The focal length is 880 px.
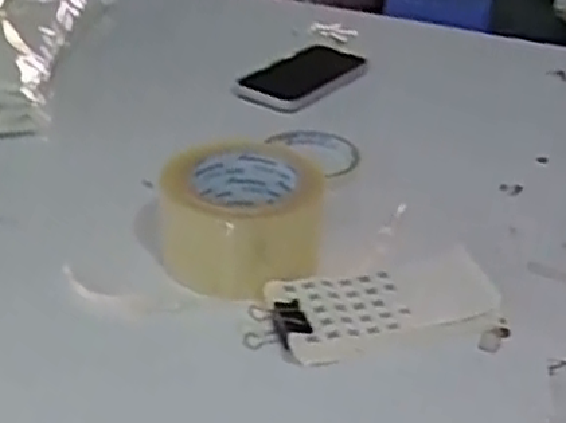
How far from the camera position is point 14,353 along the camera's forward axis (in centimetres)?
52.4

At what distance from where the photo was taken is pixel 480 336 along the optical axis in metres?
0.56

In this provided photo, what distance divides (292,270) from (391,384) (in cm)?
11.9

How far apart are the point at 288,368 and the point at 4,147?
33.4cm

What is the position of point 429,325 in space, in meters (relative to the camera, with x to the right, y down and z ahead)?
(0.092, 0.072, 0.548)

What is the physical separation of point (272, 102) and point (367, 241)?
0.24 meters

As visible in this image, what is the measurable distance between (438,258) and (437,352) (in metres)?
0.07

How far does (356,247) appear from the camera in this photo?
2.028ft

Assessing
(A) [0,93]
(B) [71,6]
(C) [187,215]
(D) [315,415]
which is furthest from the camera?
(B) [71,6]

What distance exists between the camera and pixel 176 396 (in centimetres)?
50.6

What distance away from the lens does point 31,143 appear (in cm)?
74.0

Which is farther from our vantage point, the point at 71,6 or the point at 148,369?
the point at 71,6

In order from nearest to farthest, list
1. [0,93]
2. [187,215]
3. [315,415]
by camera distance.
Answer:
[315,415]
[187,215]
[0,93]

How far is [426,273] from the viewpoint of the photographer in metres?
0.58

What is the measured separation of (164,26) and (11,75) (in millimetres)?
352

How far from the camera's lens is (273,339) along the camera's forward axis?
21.22 inches

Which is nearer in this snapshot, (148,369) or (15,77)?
(148,369)

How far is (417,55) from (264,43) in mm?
188

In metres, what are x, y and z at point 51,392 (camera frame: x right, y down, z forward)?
(-0.131, 0.103, 0.501)

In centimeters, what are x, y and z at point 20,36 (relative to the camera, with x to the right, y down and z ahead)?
(-22.4, -14.9, 76.4)

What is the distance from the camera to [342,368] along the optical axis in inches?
20.38

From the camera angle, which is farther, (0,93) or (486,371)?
(0,93)

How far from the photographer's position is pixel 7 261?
0.60 meters
